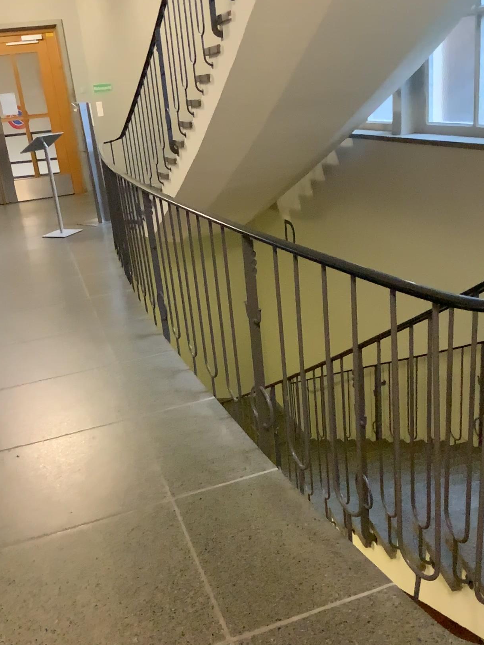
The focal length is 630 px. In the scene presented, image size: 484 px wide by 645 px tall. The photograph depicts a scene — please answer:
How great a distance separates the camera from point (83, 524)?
2206 millimetres

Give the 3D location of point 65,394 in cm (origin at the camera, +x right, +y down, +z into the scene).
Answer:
(-90, 37, 320)

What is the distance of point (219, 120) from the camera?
15.3 feet

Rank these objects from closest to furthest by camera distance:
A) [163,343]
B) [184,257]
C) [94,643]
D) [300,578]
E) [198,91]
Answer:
1. [94,643]
2. [300,578]
3. [184,257]
4. [163,343]
5. [198,91]

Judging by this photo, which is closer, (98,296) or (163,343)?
(163,343)

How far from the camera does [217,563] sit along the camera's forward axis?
6.51 ft

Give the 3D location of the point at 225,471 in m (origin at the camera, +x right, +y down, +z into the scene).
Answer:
(-0.06, 0.57, 2.45)

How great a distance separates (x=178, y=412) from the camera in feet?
9.58

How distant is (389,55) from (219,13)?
113cm

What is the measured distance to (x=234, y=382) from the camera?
2.75m

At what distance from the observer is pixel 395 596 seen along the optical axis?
1.80m

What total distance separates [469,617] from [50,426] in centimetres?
187

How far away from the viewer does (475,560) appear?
201cm

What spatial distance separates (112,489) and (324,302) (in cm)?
110

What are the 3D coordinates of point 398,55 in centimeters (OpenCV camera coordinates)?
(102, -175, 412)

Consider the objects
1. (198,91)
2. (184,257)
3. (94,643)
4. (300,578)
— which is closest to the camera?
(94,643)

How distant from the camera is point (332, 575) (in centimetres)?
189

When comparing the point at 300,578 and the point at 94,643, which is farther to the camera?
the point at 300,578

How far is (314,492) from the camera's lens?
142 inches

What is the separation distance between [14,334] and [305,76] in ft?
8.33

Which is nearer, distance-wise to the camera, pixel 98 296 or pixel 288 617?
pixel 288 617

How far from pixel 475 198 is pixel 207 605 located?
376 centimetres

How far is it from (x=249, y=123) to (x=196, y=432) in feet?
9.11
